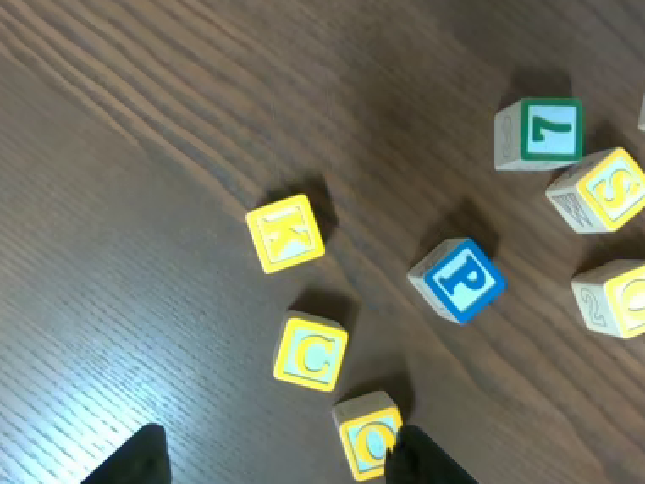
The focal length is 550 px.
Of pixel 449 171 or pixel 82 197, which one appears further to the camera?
pixel 449 171

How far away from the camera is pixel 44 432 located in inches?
10.66

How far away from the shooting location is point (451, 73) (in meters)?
0.295

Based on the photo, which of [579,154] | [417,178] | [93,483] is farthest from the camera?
[417,178]

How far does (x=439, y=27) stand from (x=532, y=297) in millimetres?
149

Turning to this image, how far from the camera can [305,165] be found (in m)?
0.287

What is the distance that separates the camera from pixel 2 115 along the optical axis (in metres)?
0.270

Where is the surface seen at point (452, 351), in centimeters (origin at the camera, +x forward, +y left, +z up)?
(29.4, -6.8, -5.8)

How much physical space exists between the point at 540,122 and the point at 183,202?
17.7 cm

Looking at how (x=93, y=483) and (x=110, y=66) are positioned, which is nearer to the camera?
(x=93, y=483)

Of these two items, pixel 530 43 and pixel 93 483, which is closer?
pixel 93 483

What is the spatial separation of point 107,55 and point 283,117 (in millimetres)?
96

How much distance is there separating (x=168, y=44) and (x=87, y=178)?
0.264 feet

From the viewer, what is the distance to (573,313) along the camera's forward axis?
300 mm

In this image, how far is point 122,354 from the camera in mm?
275

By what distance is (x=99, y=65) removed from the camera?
0.905ft

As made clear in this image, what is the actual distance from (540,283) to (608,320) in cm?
3.6

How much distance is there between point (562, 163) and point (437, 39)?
0.293 ft

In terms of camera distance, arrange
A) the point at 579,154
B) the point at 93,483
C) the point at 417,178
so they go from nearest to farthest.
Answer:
the point at 93,483
the point at 579,154
the point at 417,178

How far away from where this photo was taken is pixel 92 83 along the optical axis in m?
0.276

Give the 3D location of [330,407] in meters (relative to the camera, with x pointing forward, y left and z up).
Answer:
(0.287, -0.004, -0.087)

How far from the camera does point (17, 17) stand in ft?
0.892

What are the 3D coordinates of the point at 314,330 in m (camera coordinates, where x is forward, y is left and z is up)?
(0.256, 0.004, -0.042)
